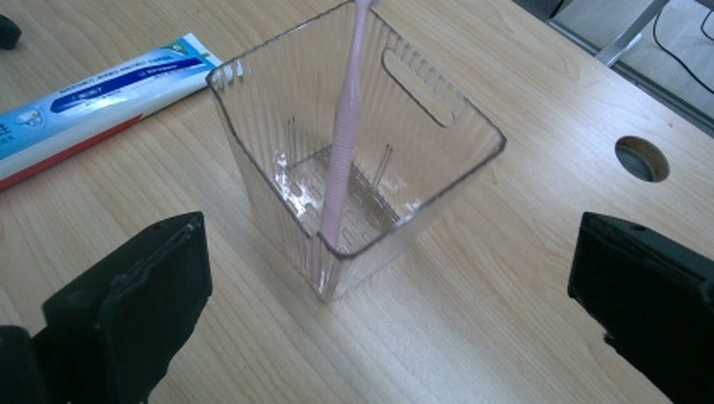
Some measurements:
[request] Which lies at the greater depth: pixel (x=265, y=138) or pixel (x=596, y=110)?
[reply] pixel (x=596, y=110)
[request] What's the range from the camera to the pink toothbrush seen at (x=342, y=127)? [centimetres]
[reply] 20 centimeters
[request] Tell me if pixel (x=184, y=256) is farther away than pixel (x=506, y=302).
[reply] no
